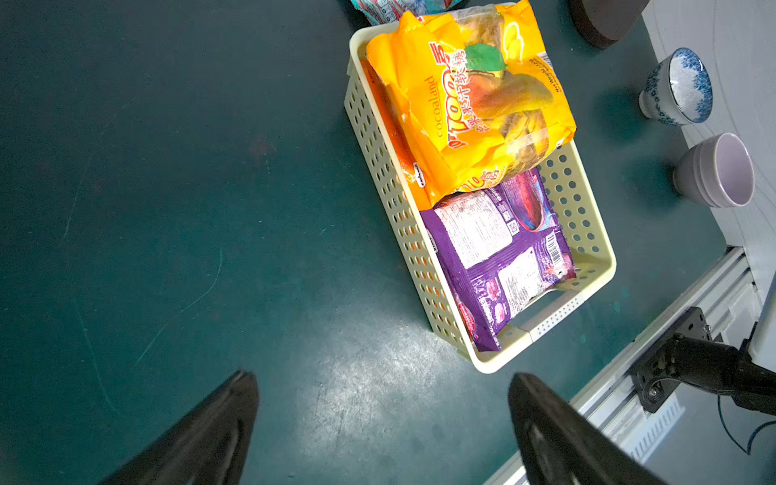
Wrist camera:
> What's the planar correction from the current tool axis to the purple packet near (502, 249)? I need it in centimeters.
Right 11.2 centimeters, down 4.0 centimeters.
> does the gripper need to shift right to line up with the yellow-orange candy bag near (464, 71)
Yes.
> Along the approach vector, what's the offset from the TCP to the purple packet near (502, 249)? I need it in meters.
Roughly 0.161 meters.
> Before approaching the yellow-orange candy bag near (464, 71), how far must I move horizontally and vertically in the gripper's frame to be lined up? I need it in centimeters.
Right 6.4 centimeters, up 9.9 centimeters.
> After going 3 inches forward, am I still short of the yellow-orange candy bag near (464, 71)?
Yes.
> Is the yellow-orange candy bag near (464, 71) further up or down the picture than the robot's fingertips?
Up.
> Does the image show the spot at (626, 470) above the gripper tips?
No.
